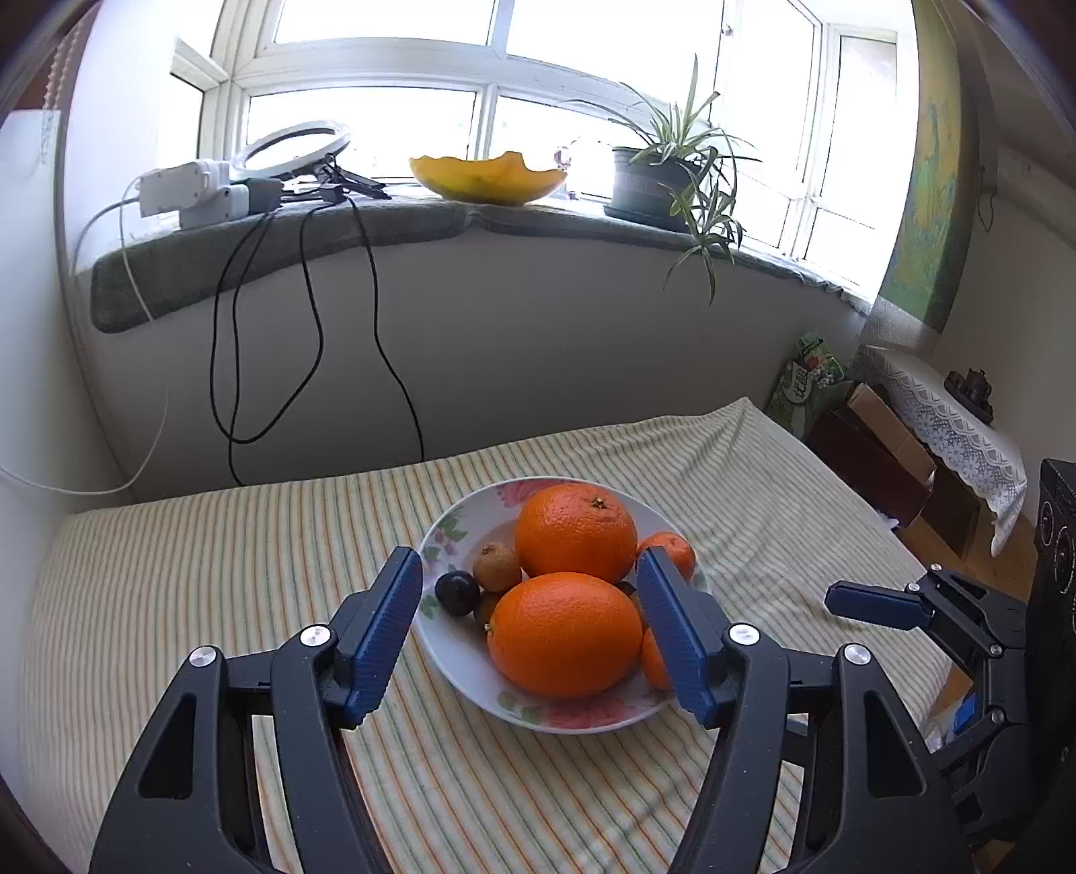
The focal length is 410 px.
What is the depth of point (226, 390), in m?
0.332
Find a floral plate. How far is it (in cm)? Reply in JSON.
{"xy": [483, 517], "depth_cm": 26.4}
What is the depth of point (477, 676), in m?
0.177
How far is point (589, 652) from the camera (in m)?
0.163
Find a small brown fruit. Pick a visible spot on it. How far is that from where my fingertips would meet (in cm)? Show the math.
Where the fingertips would meet: pixel (528, 554), depth ≈ 13.1 cm
Small brown fruit: pixel (498, 571), depth ≈ 21.3 cm
Forward = object depth − fingertip depth = 21.3 − 13.1 = 8.2 cm
Right of the fingertips ≈ -1.6 cm
Down from the fingertips ≈ 3.2 cm
Straight-line distance = √(forward² + right² + down²) = √(8.2² + (-1.6)² + 3.2²) = 8.9 cm
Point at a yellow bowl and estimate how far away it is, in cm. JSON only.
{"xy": [502, 180], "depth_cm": 35.7}
